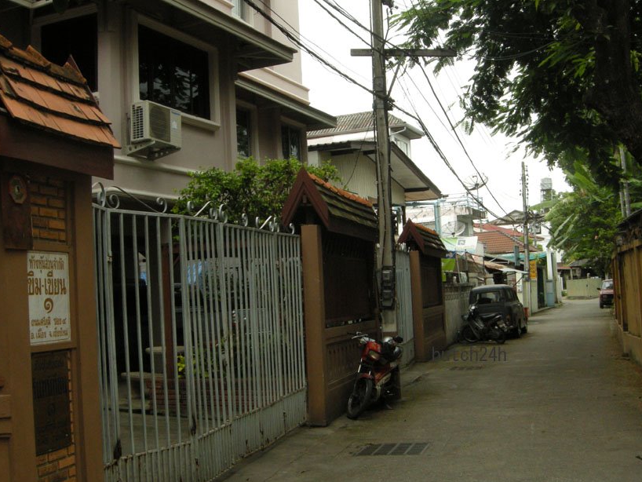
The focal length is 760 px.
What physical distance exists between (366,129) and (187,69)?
19093 millimetres

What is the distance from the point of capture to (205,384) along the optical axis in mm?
7059

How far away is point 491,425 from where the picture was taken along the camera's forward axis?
9564 mm

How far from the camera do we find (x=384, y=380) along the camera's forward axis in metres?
10.8

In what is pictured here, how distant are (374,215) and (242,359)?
5.08m

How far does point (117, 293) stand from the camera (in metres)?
11.2

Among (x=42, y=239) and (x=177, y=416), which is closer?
(x=42, y=239)

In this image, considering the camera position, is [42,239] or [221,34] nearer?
[42,239]

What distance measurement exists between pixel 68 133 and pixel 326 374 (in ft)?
19.3

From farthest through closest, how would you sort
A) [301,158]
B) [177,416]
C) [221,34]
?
[301,158] → [221,34] → [177,416]

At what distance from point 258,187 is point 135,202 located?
2078mm

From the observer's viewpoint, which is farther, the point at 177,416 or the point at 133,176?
the point at 133,176

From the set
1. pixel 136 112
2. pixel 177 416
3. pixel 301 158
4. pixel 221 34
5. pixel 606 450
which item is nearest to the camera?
pixel 177 416

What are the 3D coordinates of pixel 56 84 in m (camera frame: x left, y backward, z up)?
(1.77, -5.11, 1.05)

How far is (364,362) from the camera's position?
10.5m

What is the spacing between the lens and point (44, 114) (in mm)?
4740

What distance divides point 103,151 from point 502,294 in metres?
20.3

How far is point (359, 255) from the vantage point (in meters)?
12.3

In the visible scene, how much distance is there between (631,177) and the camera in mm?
18814

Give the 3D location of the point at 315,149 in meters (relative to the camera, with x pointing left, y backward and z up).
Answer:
(0.15, -22.95, 2.77)

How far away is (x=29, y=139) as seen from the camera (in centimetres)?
457

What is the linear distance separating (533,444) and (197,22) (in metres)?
9.29

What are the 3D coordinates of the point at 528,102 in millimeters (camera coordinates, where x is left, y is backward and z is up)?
(-4229, -15341, 2822)
